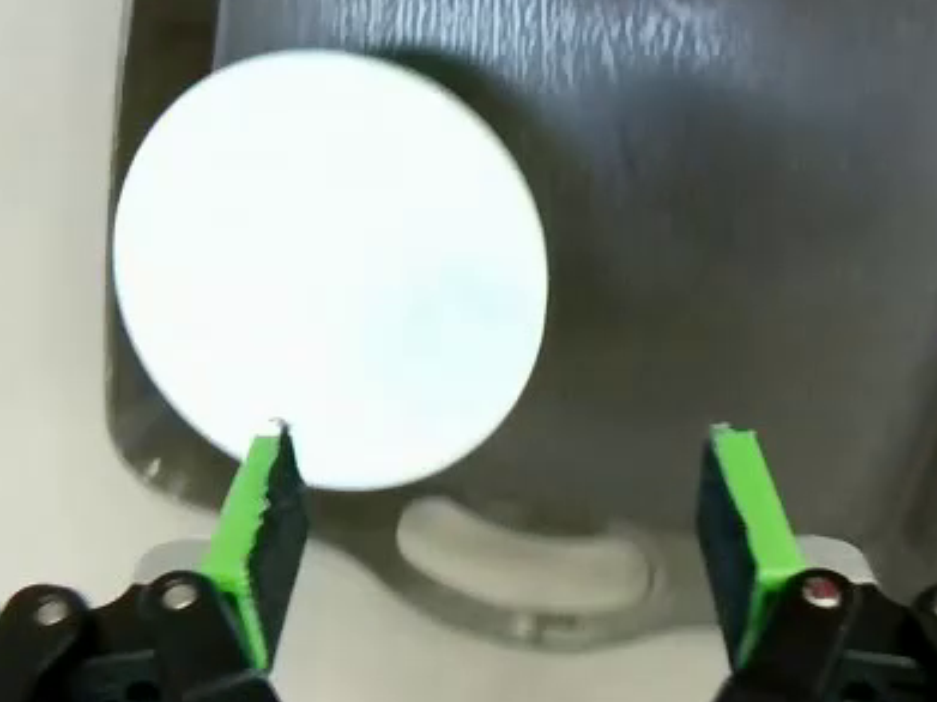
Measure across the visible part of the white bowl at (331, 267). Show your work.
Actual size ≈ 11.3 cm
Edge pixels: (119, 192), (540, 341)
Size in the image = √((540 − 119)² + (341 − 192)²) = 447 px
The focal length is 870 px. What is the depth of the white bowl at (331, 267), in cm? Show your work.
Distance = focal length × actual size ÷ size in the image = 870 × 11.3 ÷ 447 = 22.0 cm
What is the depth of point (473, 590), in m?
0.267
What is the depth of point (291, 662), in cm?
32.1
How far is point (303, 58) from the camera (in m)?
0.197
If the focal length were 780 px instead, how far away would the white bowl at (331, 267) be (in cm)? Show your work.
Distance = focal length × actual size ÷ size in the image = 780 × 11.3 ÷ 447 = 19.7 cm
